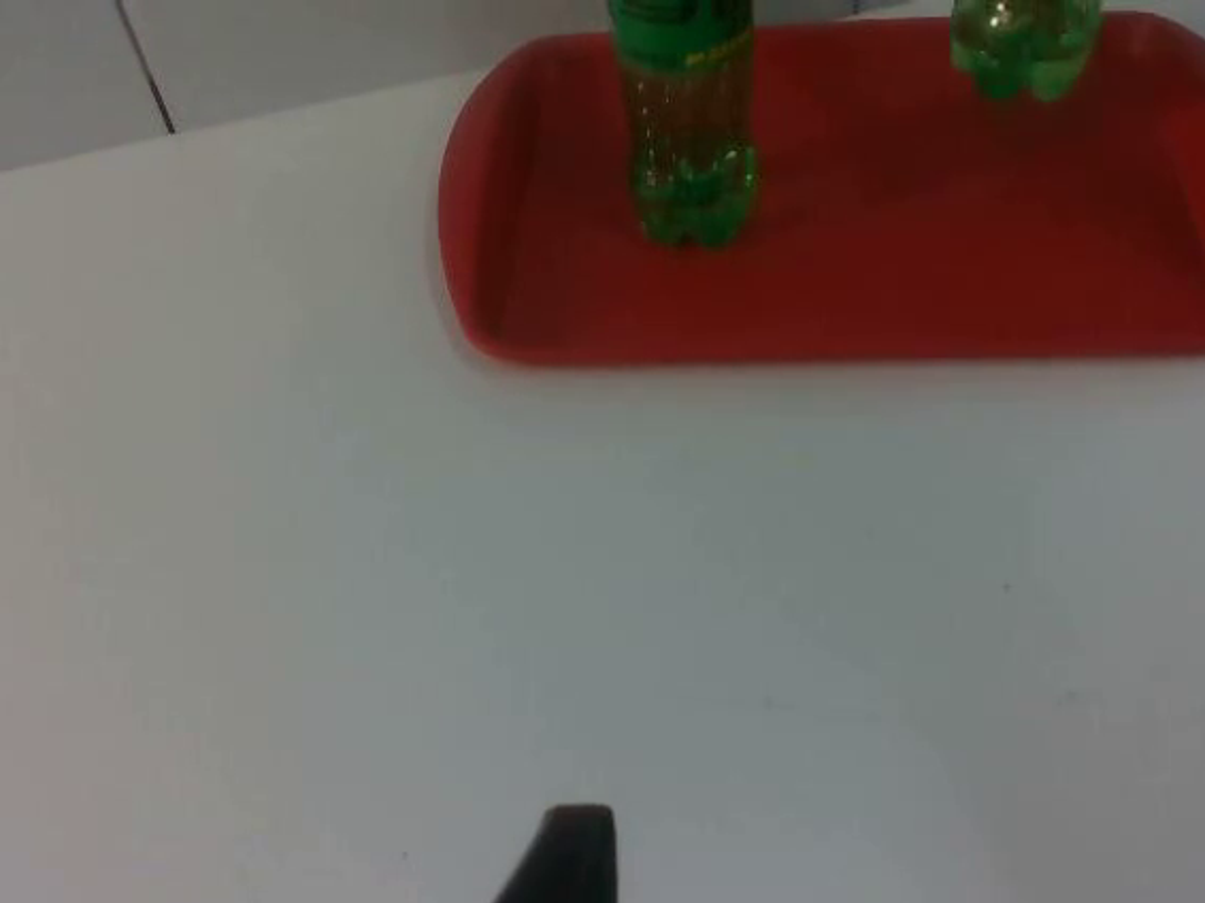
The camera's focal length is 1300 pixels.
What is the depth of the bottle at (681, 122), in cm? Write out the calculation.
Physical span ~ 5.3 cm
Opposite edges: (628, 124), (747, 121)
Apparent span = sqrt((747 - 628)**2 + (124 - 121)**2) = 119 px
Depth = focal length * physical span / apparent span = 1300 * 5.3 / 119 = 57.9 cm
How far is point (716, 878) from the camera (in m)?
0.42
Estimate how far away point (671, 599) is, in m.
0.49
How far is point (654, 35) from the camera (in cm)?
52.9
